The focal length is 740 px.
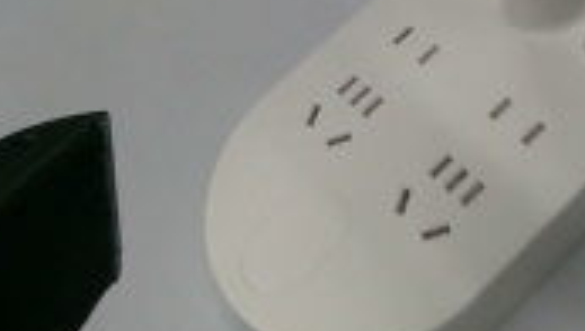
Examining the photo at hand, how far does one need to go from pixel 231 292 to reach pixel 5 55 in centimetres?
20.4

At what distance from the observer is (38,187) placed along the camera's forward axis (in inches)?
3.16

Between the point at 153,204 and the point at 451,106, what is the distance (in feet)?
0.403

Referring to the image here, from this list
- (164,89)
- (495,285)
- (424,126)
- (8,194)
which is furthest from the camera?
(164,89)

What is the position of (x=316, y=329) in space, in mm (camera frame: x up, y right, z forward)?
(-42, 7, 200)

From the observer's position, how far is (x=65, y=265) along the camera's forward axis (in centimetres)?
8.6

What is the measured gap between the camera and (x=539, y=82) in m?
0.203

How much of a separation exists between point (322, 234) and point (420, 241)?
0.095ft

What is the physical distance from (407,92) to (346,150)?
0.025 meters

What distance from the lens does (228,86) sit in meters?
0.294

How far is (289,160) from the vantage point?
0.745 ft

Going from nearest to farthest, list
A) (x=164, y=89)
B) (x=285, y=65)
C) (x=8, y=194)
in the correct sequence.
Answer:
(x=8, y=194), (x=285, y=65), (x=164, y=89)

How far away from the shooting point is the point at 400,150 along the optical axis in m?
0.212

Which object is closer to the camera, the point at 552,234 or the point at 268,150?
the point at 552,234

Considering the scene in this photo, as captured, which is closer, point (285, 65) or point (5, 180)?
point (5, 180)

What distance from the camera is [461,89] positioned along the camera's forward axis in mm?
213

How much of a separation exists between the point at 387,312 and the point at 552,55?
8.7 centimetres

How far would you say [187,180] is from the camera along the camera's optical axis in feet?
0.919

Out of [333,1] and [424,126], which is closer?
[424,126]

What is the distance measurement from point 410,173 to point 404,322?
4.2 cm

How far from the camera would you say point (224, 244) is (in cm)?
22.3

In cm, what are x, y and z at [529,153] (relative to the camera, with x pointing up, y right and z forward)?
(0.3, 6.5, 19.5)

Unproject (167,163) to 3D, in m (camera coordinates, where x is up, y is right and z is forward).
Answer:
(0.001, -0.046, 0.288)
